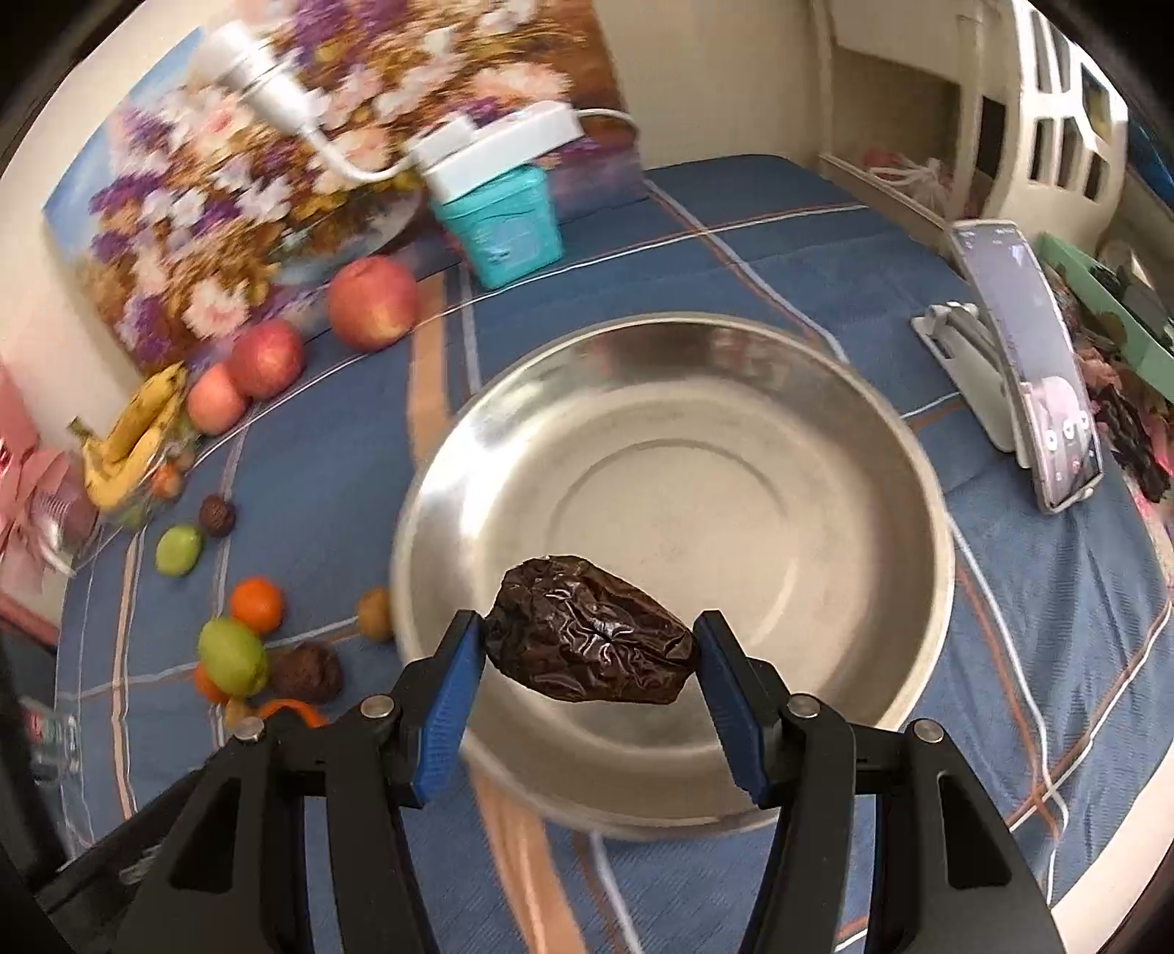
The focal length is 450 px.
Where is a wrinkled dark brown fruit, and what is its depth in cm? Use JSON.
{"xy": [569, 630], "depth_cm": 10.1}
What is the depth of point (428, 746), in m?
0.067
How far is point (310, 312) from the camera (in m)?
0.351
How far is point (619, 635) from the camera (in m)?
0.101
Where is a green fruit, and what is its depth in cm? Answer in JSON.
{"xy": [230, 650], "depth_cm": 17.1}
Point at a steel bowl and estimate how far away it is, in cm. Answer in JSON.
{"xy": [727, 468], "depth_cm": 20.4}
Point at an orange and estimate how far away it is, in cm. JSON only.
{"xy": [258, 604], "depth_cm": 20.5}
